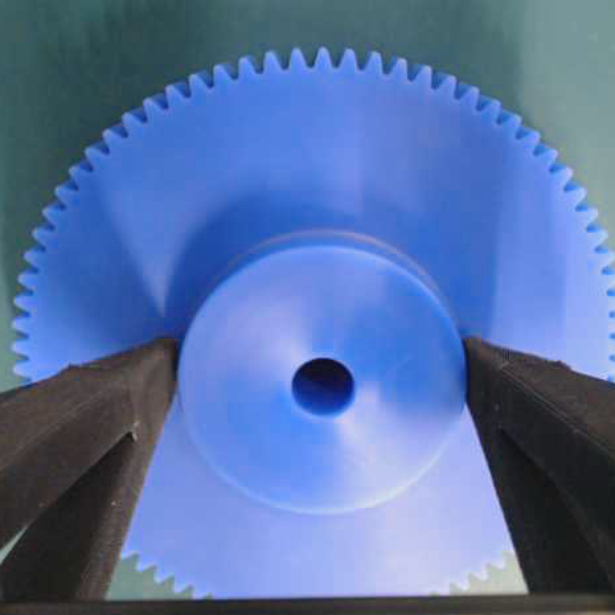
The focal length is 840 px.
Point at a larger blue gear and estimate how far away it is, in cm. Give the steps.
Pixel: (279, 217)
Endpoints: (181, 84), (473, 570)
Size in the image = sqrt((473 - 181)^2 + (570 - 84)^2) = 567 px
True size ≈ 11.7 cm
Distance from the camera = focal length * true size / size in the image = 840 * 11.7 / 567 = 17.3 cm
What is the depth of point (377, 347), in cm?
15.7
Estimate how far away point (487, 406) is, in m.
0.145
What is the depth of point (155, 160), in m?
0.156
